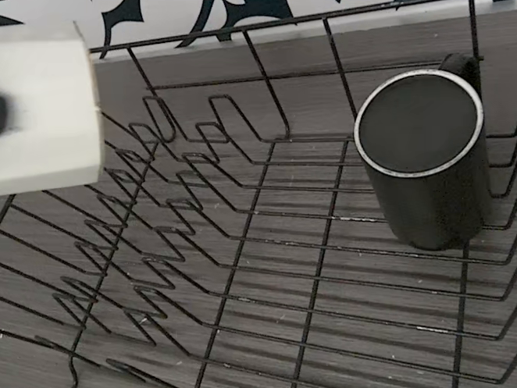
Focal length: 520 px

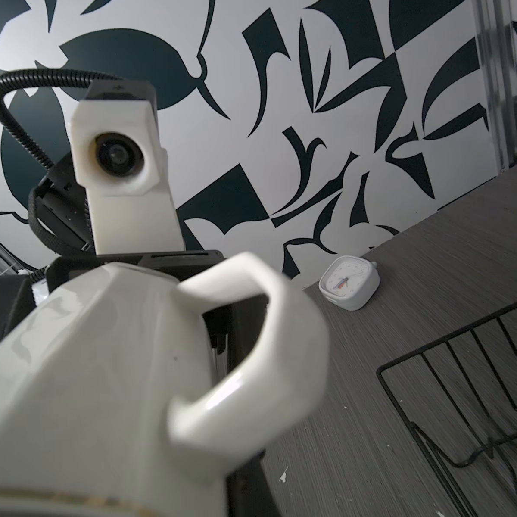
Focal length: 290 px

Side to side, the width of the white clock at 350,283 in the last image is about 10 cm.
